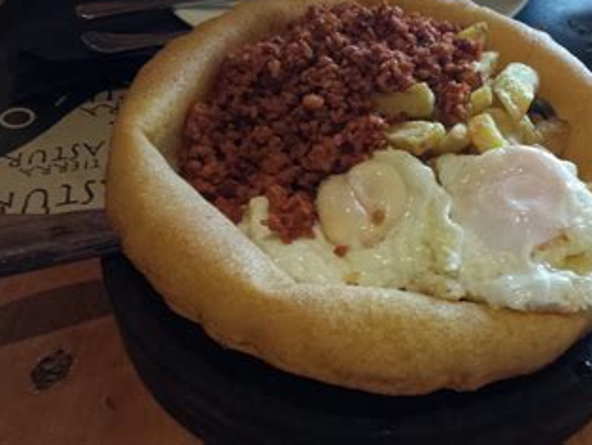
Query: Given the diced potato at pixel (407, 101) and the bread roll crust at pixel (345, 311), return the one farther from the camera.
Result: That's the diced potato.
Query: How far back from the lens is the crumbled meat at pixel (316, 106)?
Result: Close to 67.5 cm.
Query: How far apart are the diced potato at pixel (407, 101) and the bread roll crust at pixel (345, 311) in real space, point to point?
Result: I'd say 13.8 cm.
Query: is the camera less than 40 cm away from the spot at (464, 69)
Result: no
